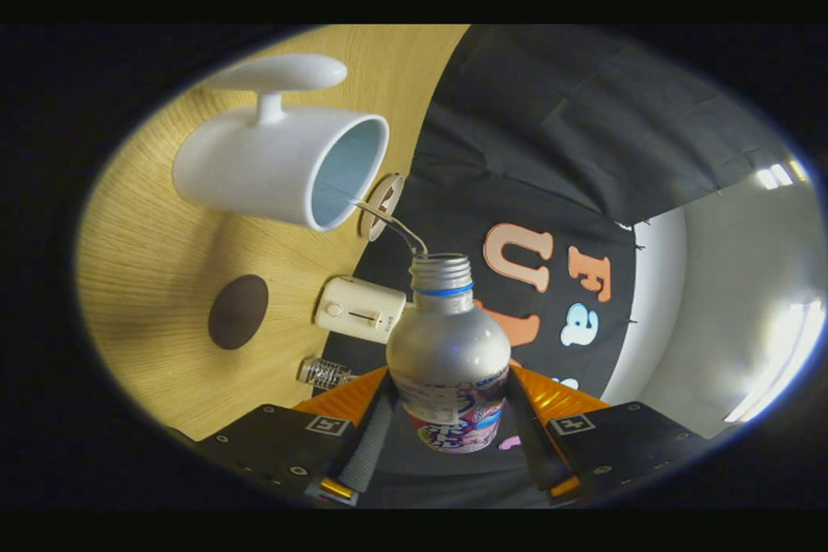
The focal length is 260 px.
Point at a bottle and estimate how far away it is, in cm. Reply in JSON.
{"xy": [449, 347], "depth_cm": 10.8}
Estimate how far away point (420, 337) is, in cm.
11.2
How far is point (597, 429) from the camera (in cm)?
6.3
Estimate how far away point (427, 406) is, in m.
0.115
